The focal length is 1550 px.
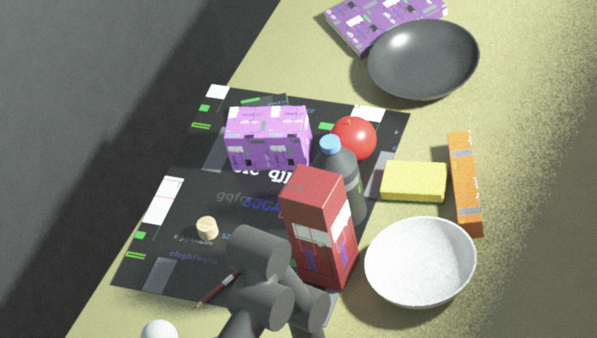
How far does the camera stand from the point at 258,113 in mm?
2541

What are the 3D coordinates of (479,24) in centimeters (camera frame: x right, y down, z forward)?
(31.7, -25.2, 271.1)

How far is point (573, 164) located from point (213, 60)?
107.2 cm

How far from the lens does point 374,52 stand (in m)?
2.66

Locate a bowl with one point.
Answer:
(420,262)

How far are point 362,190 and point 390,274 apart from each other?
148mm

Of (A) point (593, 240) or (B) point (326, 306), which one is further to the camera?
(A) point (593, 240)

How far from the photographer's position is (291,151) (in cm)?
252.0

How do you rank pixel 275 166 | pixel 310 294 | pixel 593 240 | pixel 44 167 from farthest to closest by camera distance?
pixel 44 167, pixel 275 166, pixel 593 240, pixel 310 294

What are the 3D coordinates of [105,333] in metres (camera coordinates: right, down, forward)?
(-0.299, 0.255, 2.401)

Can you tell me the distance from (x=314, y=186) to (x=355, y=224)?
0.22m

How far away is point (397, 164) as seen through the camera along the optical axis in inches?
98.11

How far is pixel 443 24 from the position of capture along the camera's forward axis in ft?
8.79

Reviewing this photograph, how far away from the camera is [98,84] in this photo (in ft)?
9.55

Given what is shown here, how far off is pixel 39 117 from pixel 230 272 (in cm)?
54.0

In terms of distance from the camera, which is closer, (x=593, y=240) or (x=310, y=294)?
(x=310, y=294)

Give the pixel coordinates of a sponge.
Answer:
(415, 182)

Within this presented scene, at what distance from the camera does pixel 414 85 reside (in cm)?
263.5

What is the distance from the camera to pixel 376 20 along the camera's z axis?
2728mm
